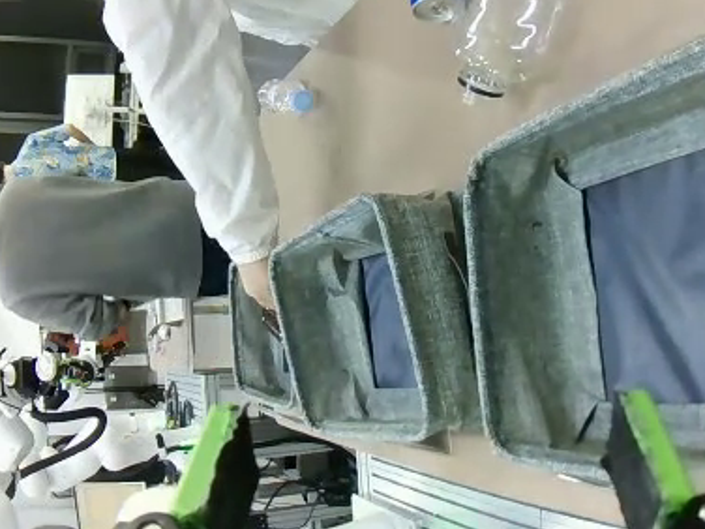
Please give distance of the spot at pixel (557, 147) from the spot at pixel (355, 224). (Unit: centimetres) approximately 24.5 cm
I need to know if the spot at pixel (366, 92) is closer than 60 cm to the camera. no
Is the spot at pixel (29, 109) nearer the camera than the spot at pixel (355, 224), or is it the reverse? the spot at pixel (355, 224)
Estimate depth: the spot at pixel (235, 92). (Unit: centimetres) approximately 74.8 cm
What is the depth value of the spot at pixel (557, 147)? (Unit: centimetres) approximately 45.1 cm
Relative to the camera, is the spot at pixel (40, 109) farther off than the spot at pixel (179, 79)? yes
